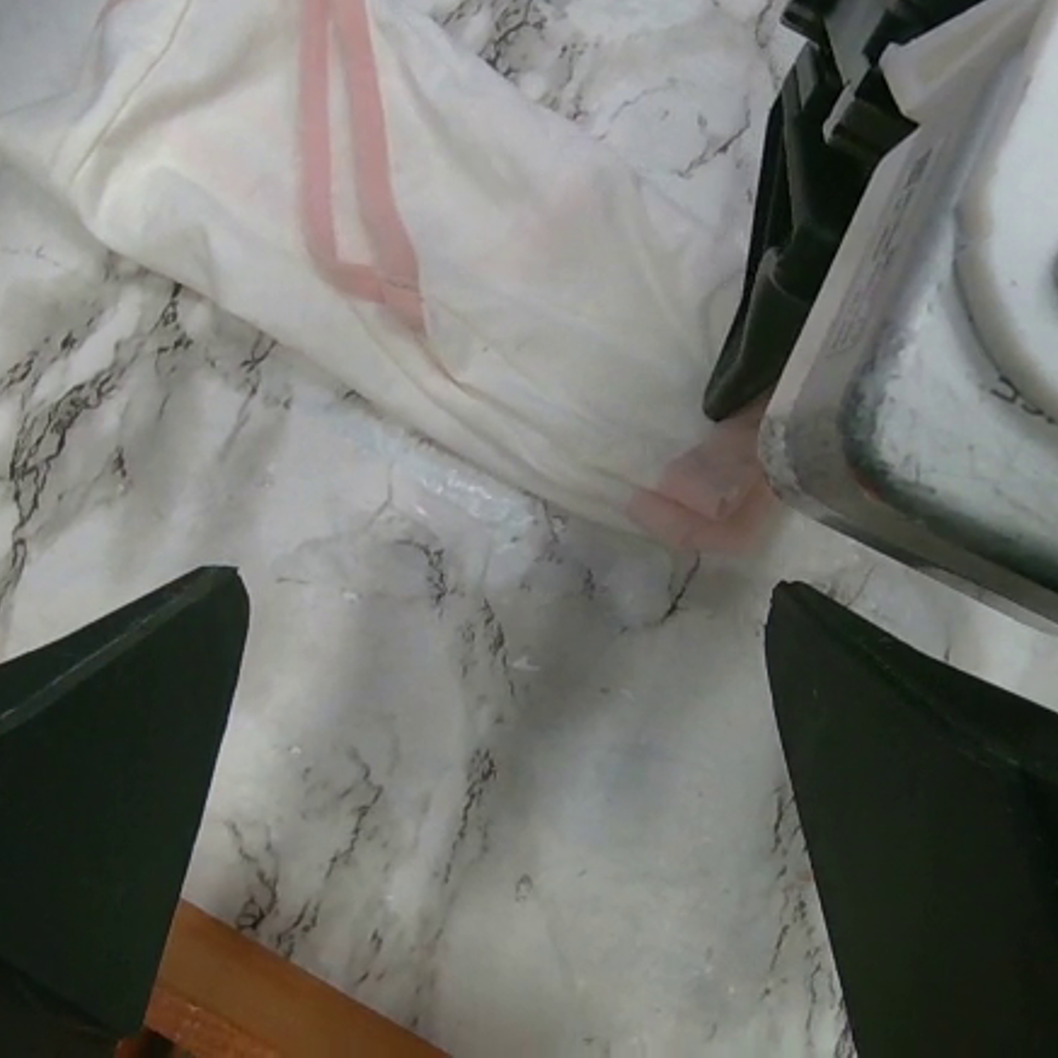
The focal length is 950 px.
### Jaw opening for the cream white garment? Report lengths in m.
Maybe 0.095 metres.

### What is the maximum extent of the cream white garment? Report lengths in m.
0.213 metres or so.

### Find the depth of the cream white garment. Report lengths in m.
Close to 0.249 metres.

